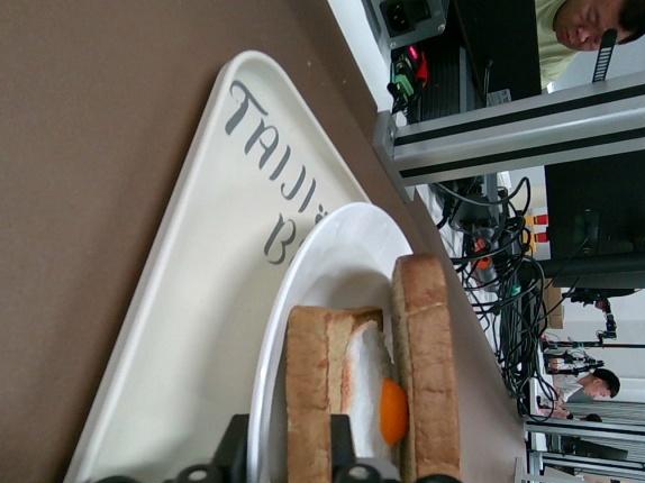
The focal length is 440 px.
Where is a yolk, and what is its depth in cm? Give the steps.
Location: (393, 410)
Opposite edges: (394, 380), (394, 446)
Span in the image = 446 − 380 = 66 px
Physical span ≈ 3.2 cm
Distance from the camera = focal length × physical span / span in the image = 440 × 3.2 / 66 = 21.3 cm
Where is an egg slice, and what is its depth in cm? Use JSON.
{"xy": [369, 376], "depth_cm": 20.7}
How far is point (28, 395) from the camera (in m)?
0.12
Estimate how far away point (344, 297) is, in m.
0.24
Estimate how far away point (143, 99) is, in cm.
15.7
